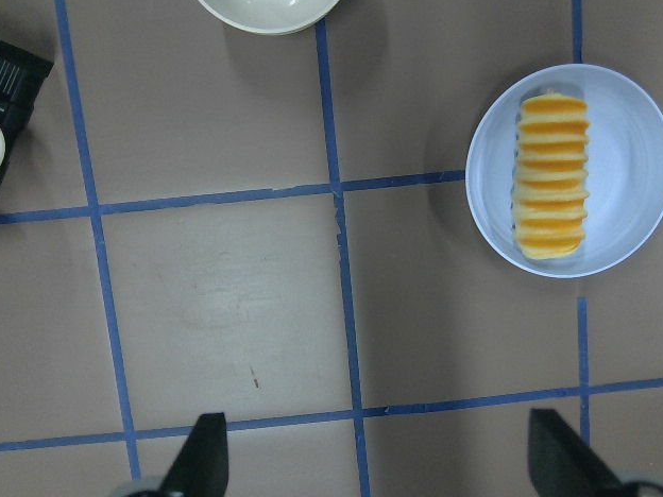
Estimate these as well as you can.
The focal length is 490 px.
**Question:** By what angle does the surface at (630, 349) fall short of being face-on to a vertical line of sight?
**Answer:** 0°

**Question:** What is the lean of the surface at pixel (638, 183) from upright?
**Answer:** 52°

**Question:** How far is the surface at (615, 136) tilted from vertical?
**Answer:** 83°

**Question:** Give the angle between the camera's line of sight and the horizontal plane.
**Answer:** 81°

